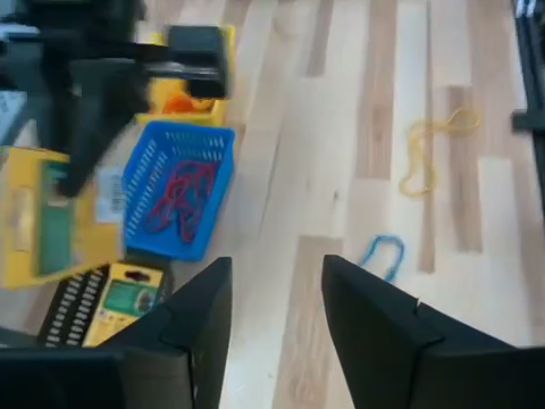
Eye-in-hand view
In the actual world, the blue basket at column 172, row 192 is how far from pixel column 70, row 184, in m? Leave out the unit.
0.238
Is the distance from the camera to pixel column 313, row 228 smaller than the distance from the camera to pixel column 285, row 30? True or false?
True
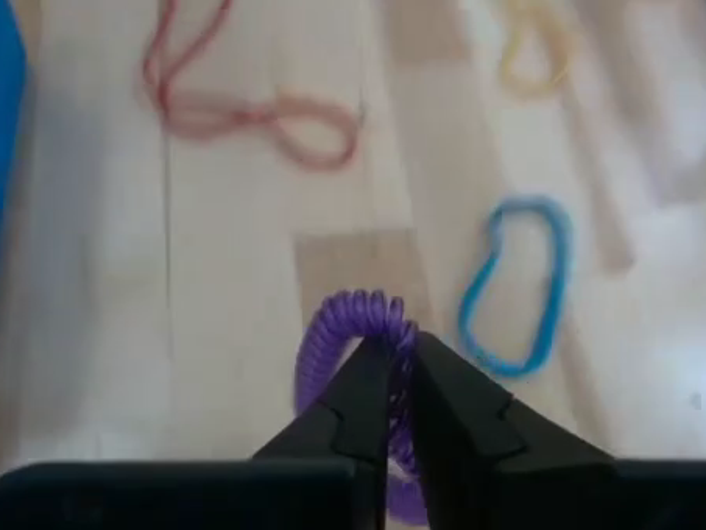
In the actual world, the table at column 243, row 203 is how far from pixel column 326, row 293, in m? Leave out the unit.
0.045
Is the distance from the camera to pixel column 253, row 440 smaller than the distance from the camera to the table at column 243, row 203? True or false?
True
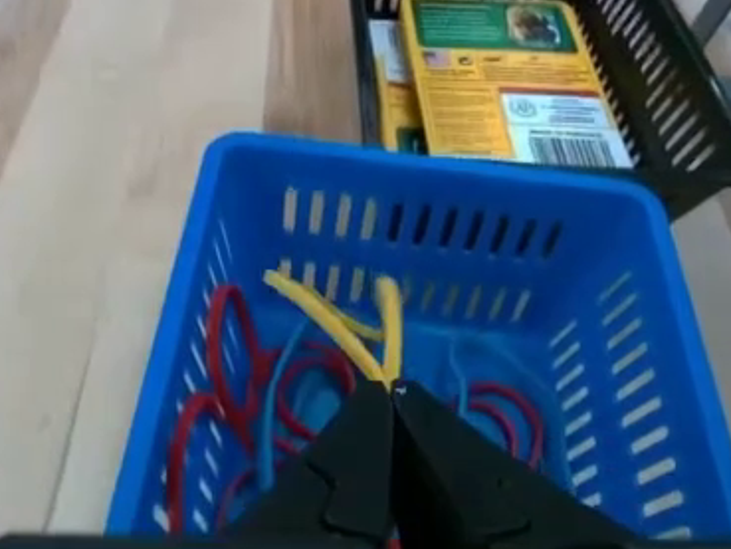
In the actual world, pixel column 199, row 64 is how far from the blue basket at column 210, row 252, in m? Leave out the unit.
0.146
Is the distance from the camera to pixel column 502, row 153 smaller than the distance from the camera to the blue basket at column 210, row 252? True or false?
False
